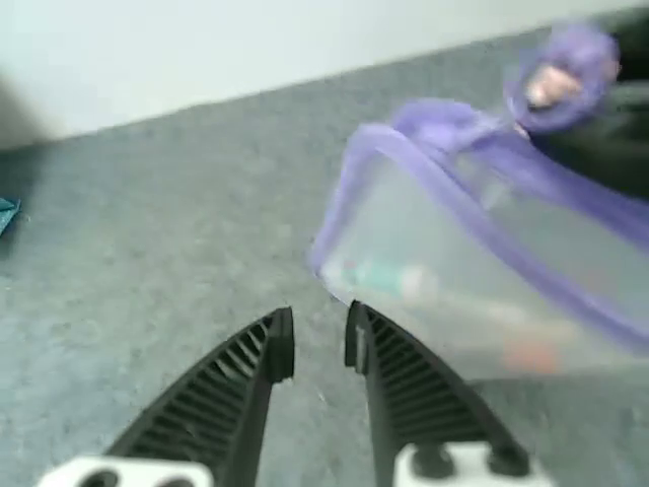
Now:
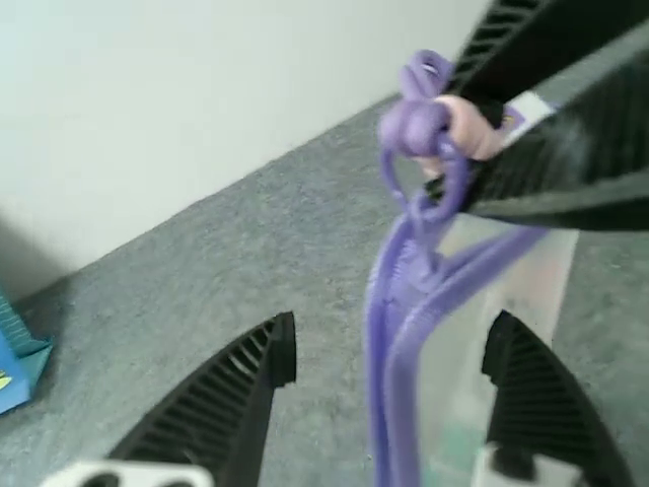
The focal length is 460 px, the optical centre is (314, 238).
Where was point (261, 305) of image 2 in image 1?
[247, 227]
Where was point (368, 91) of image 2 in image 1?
[407, 41]
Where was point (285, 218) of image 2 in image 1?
[292, 147]
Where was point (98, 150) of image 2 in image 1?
[106, 15]
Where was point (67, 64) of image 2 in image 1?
out of view
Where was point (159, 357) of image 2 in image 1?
[131, 251]
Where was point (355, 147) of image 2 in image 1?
[380, 95]
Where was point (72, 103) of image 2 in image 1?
out of view
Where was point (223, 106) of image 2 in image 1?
[253, 8]
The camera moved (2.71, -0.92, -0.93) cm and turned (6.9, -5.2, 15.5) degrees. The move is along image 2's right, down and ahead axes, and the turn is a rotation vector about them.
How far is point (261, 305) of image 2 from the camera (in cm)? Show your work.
In image 1: (247, 227)
Lens distortion: small
With the camera's turn undone = (247, 227) rotated by (-6.9, 5.2, -15.5) degrees = (295, 294)
Shift in x = 295 - 261 = 34 px
Pixels from centre = 295 - 314 = -19 px
Depth = (focal length · move right - pixels from centre · move ahead) / shift = (460 · 2.71 - (-19) · (-0.93)) / 34 = (1246.6 - 17.67) / 34 = 1228.93 / 34 = 36.1 cm
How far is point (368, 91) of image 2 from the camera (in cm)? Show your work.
In image 1: (407, 41)
Lens distortion: small
With the camera's turn undone = (407, 41) rotated by (-6.9, 5.2, -15.5) degrees = (398, 78)
Shift in x = 398 - 368 = 30 px
Pixels from centre = 398 - 314 = 84 px
Depth = (focal length · move right - pixels from centre · move ahead) / shift = (460 · 2.71 - 84 · (-0.93)) / 30 = (1246.6 - (-78.12)) / 30 = 1324.72 / 30 = 44.2 cm
